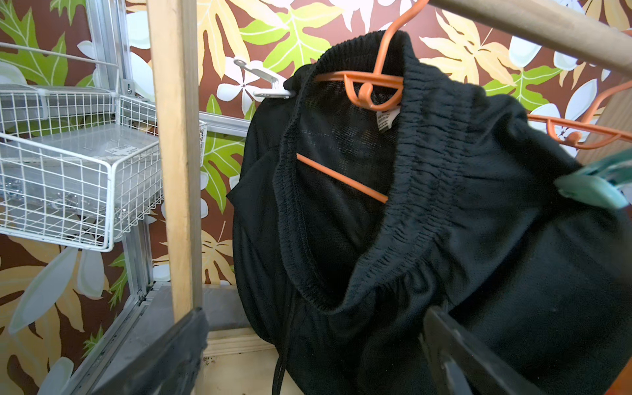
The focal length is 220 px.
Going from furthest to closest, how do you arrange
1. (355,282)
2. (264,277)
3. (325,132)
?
(264,277)
(325,132)
(355,282)

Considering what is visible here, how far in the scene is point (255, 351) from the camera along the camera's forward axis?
1.453 feet

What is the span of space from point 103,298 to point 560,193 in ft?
2.251

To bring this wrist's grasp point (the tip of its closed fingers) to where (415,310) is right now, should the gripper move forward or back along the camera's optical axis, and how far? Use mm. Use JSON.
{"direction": "forward", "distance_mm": 77}

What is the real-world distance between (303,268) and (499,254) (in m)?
0.187

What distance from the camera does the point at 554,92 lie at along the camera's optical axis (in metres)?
0.502

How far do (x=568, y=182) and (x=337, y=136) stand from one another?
18.5 cm

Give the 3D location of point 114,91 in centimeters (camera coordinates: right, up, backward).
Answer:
(-34.3, 16.8, -38.0)

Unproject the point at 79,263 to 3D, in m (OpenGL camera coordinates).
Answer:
(-0.407, -0.111, -0.383)

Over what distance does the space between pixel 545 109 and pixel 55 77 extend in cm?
92.1

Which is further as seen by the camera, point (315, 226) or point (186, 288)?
point (315, 226)

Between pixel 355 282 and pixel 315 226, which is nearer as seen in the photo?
pixel 355 282

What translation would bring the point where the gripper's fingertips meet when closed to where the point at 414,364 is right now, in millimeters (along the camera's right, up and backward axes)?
(73, -65, -67)

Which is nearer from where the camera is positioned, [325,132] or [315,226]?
[325,132]

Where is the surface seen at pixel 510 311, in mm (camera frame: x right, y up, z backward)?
(130, -72, -147)

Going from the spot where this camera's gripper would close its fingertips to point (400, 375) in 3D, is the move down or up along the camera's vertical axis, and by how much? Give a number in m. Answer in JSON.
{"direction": "down", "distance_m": 0.079}

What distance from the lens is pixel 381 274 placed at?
0.620 feet

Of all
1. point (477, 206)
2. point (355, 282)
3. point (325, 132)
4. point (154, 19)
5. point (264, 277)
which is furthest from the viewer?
point (264, 277)

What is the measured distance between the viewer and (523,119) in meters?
0.132

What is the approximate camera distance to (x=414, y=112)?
0.477 ft

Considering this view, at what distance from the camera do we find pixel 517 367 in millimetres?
153

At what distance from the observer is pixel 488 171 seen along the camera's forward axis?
0.472 ft

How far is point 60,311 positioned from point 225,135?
38.4 centimetres

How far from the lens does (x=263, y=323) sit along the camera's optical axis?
356 mm

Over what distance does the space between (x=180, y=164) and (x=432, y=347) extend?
6.86 inches

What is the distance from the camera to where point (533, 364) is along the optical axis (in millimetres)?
148

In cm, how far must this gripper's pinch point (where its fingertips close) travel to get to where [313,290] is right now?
16.3
